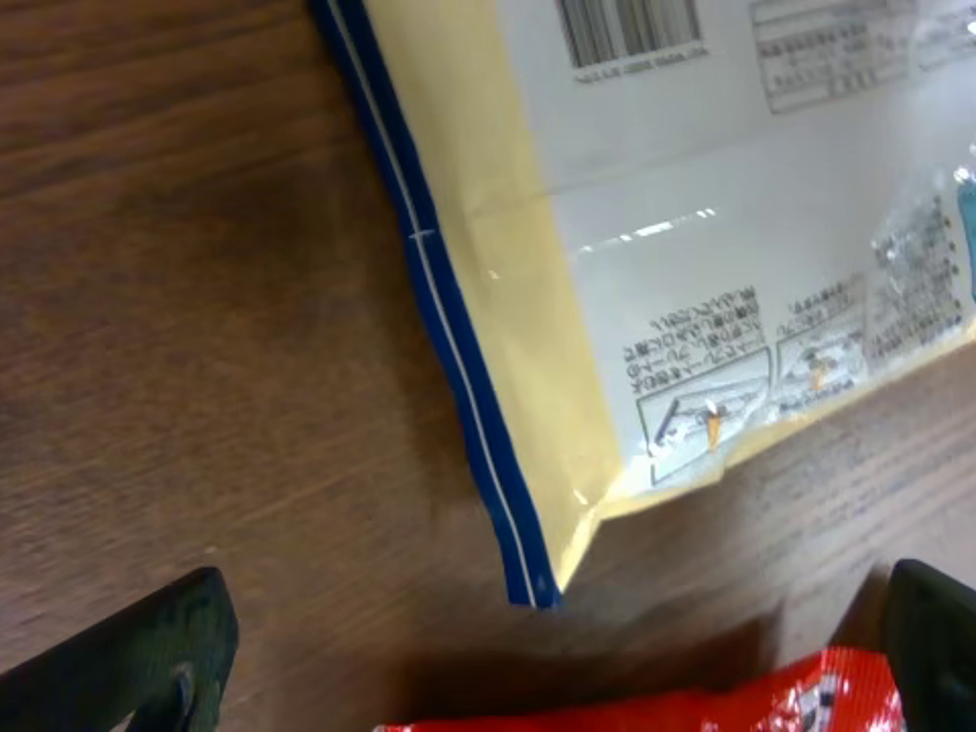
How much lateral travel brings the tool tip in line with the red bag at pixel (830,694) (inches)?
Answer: 3 inches to the right.
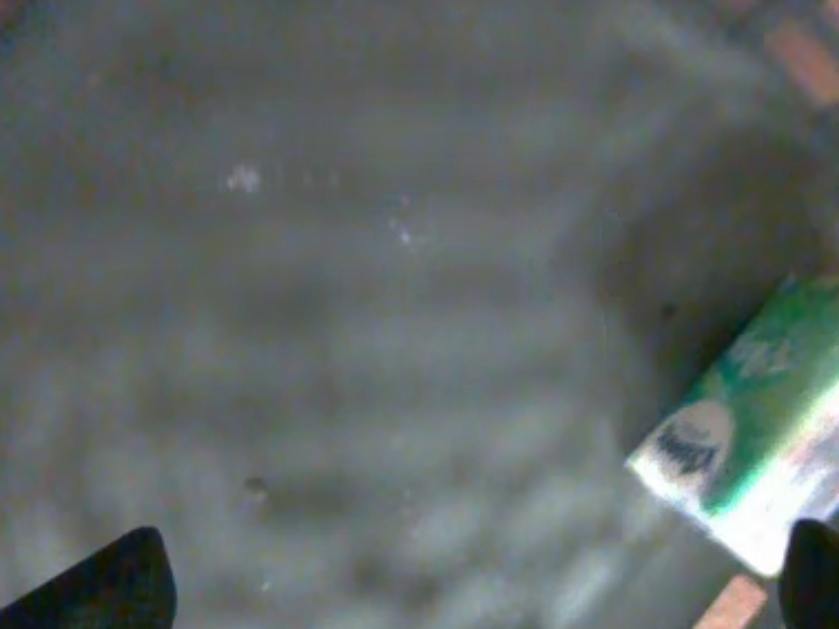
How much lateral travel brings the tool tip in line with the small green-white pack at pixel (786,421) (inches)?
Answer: 3 inches to the right.
